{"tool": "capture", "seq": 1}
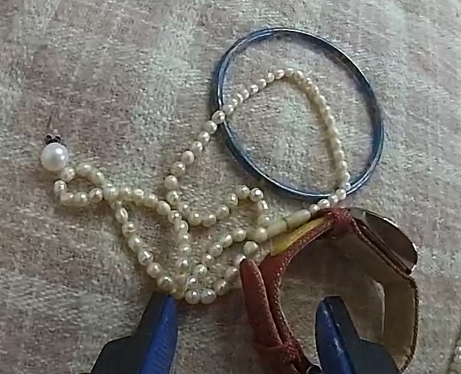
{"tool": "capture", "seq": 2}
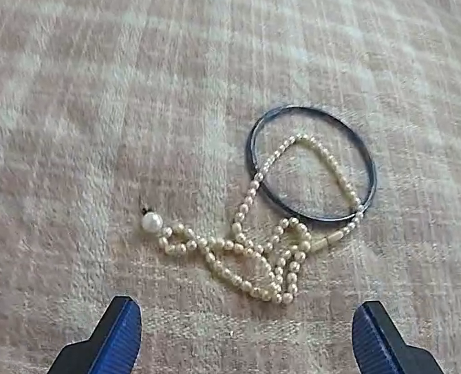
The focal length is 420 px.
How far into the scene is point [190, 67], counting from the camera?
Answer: The range from the camera to point [190, 67] is 8.6 in.
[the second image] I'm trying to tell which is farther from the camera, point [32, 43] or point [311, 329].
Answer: Ranking point [32, 43] and point [311, 329] by depth, the farther comes out as point [32, 43].
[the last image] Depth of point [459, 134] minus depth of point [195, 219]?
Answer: From the camera, point [459, 134] is more distant than point [195, 219] by 3.2 in.
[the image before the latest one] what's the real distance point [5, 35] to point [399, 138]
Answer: The real-world distance between point [5, 35] and point [399, 138] is approximately 6.1 in.
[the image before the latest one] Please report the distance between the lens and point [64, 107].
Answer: From where the picture was taken, point [64, 107] is about 4.8 in away.
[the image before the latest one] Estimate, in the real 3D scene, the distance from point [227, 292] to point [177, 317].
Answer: The Euclidean distance from point [227, 292] to point [177, 317] measures 0.7 in.
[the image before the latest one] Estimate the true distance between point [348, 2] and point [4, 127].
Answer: distance from point [348, 2] to point [4, 127] is roughly 6.0 in
